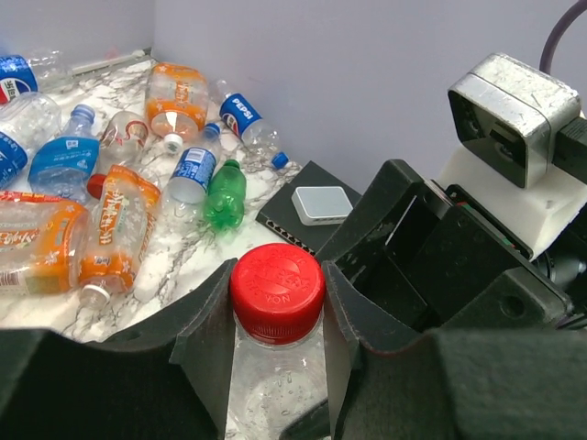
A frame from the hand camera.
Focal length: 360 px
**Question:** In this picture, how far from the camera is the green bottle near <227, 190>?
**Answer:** It's about 54.2 cm away.

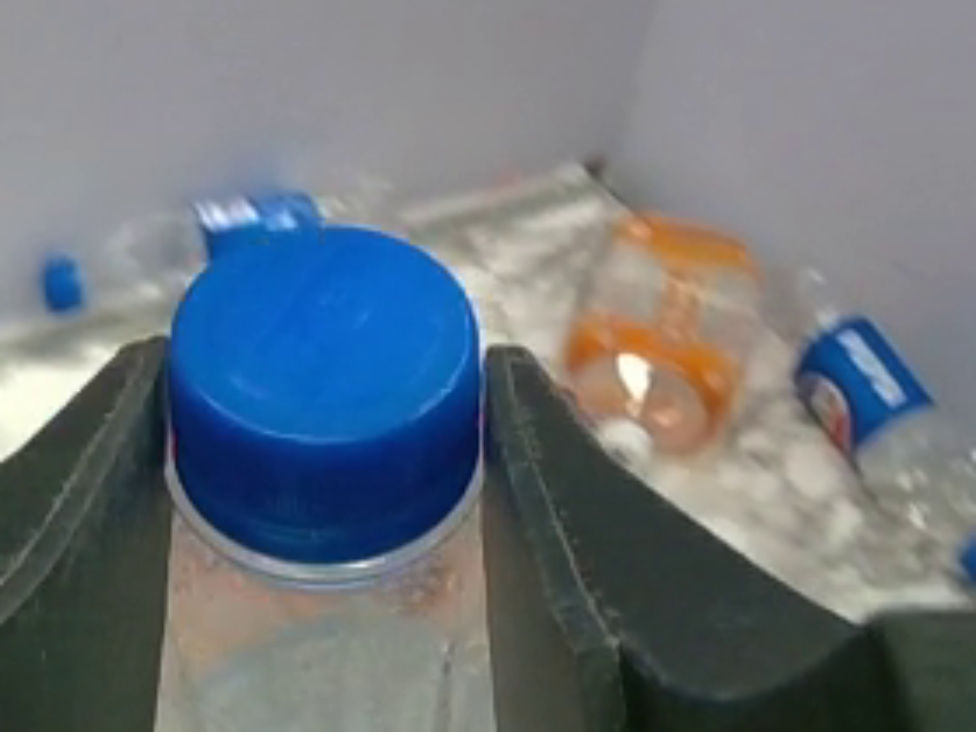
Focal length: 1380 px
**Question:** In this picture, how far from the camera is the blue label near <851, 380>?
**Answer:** It's about 82.7 cm away.

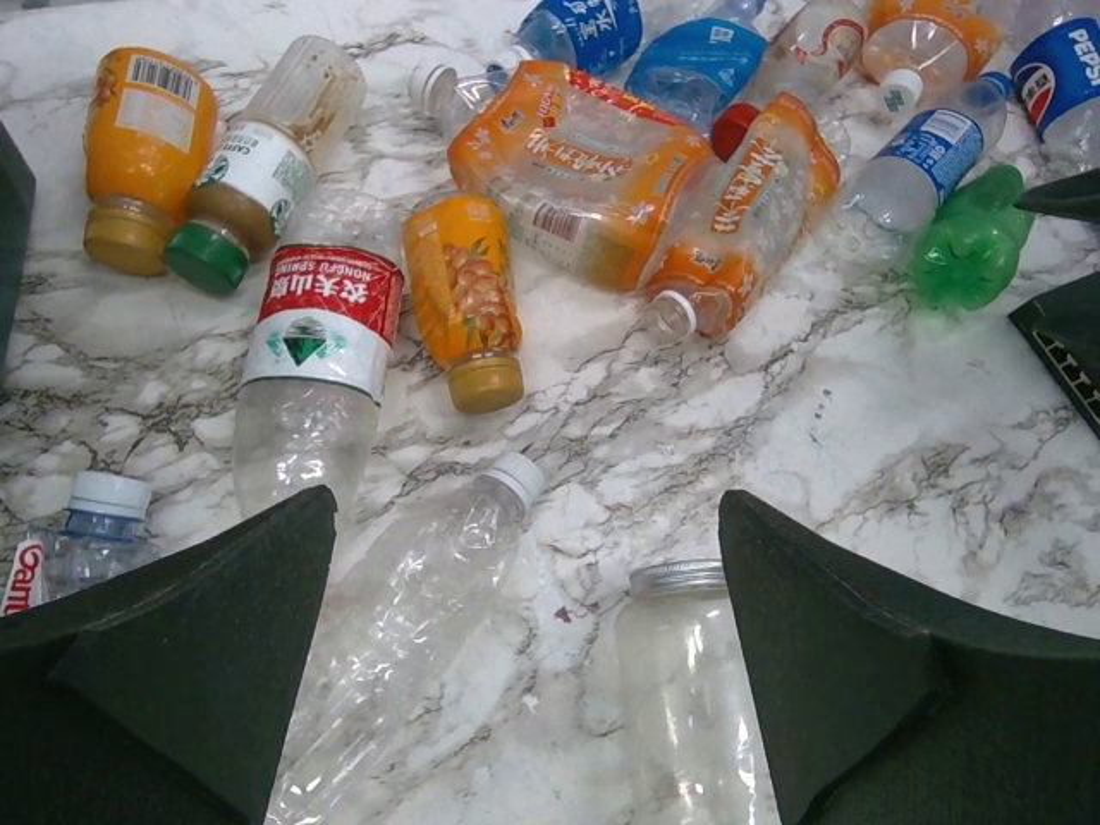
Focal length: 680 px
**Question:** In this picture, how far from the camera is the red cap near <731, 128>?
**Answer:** It's about 47.3 cm away.

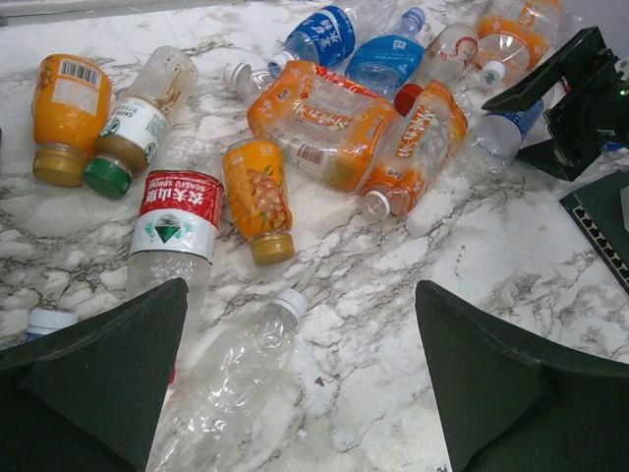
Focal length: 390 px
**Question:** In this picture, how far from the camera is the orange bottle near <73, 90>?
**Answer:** It's about 35.3 cm away.

